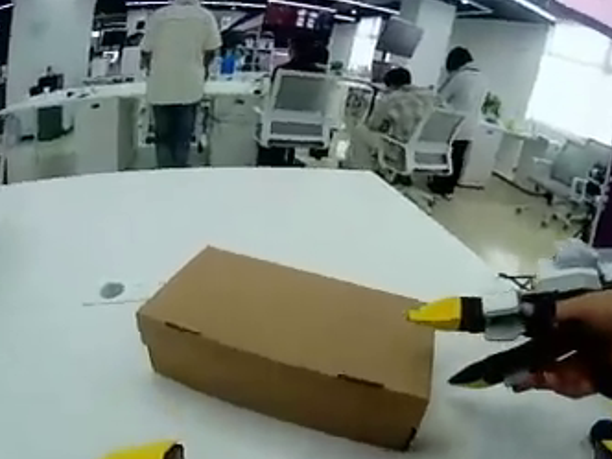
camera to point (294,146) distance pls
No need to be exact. 111 in
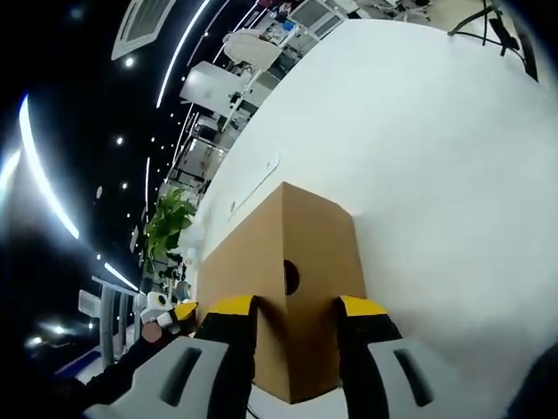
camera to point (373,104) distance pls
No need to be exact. 8 in
